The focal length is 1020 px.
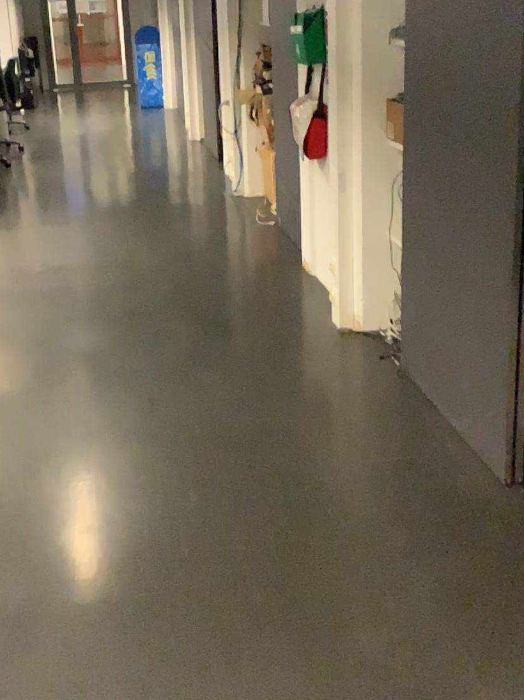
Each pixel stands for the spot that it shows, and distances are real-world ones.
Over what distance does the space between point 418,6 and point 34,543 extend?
2.18 m

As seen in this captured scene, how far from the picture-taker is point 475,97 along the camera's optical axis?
308 cm

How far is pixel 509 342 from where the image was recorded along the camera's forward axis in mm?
3024

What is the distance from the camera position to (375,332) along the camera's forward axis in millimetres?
4408

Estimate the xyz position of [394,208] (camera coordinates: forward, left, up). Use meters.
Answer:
(4.14, -0.53, 0.57)

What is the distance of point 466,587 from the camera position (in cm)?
267

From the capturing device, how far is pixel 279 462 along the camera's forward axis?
11.1 ft

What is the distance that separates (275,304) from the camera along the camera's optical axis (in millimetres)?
4874

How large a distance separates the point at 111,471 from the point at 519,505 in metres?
1.28

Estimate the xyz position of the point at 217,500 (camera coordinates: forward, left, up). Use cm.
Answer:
(315, 14, -46)

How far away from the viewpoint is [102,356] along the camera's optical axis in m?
4.32

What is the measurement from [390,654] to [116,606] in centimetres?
70

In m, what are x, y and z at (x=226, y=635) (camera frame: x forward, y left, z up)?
(2.50, 0.09, -0.69)

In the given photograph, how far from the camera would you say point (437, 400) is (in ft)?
12.2

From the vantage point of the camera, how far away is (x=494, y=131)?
295 cm
